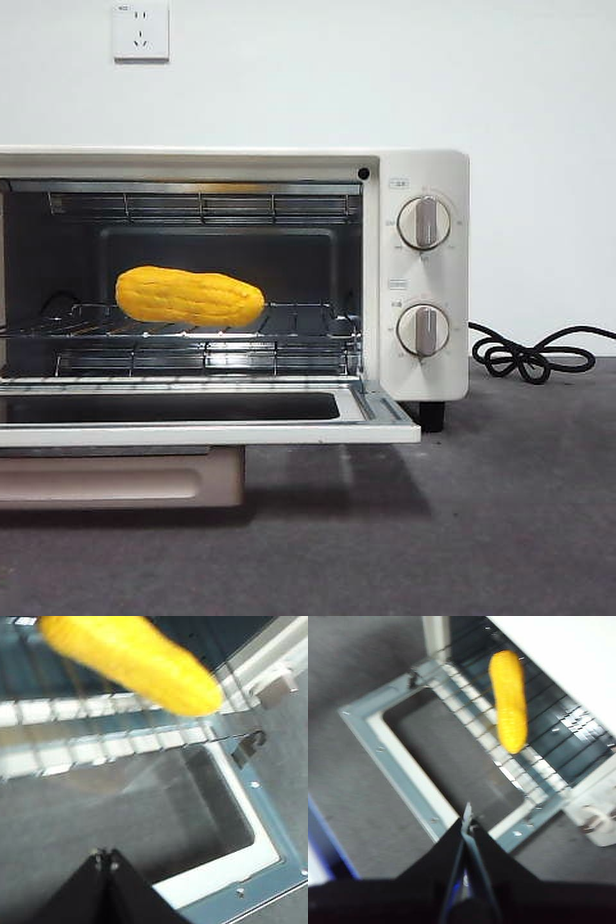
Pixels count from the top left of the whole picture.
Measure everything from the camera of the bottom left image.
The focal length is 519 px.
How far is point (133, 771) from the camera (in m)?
0.418
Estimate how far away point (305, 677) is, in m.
0.662
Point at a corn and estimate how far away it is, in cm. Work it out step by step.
Location: (126, 648)
Opposite edges: (115, 682), (147, 620)
Size in the image = sqrt((147 - 115)^2 + (682 - 620)^2) = 70 px
Real size ≈ 4.1 cm
Depth = focal length * real size / size in the image = 519 * 4.1 / 70 = 30.4 cm
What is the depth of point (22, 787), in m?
0.353
